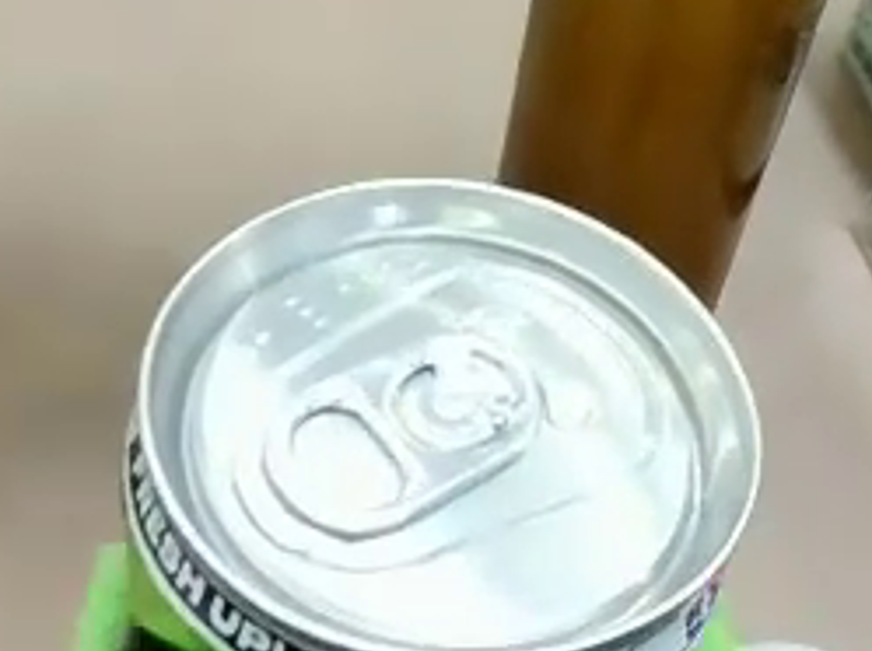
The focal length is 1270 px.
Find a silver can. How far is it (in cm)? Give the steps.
Position in the image: (446, 442)
Edges: (142, 375), (734, 544)
Apparent span = √((734 - 142)² + (544 - 375)²) = 616 px
Real span ≈ 5.1 cm
Distance from the camera = focal length · real span / apparent span = 1270 · 5.1 / 616 = 10.5 cm
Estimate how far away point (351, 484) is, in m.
0.101
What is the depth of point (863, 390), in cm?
27.8
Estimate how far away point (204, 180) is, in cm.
31.7
